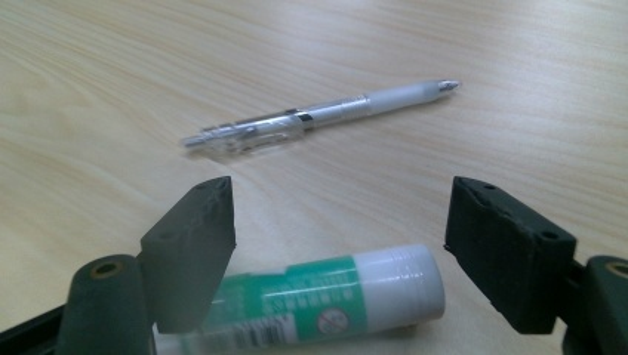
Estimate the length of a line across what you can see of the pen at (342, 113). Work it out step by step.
True size ~ 14.1 cm
Endpoints: (188, 148), (453, 89)
Size in the image = sqrt((453 - 188)**2 + (148 - 89)**2) = 271 px
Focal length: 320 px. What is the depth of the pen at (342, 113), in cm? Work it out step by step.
Depth = focal length * true size / size in the image = 320 * 14.1 / 271 = 16.6 cm
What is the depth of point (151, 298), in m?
0.067
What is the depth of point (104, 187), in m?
0.153
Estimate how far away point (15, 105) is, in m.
0.187
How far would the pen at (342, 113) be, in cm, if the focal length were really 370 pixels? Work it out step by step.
Depth = focal length * true size / size in the image = 370 * 14.1 / 271 = 19.3 cm
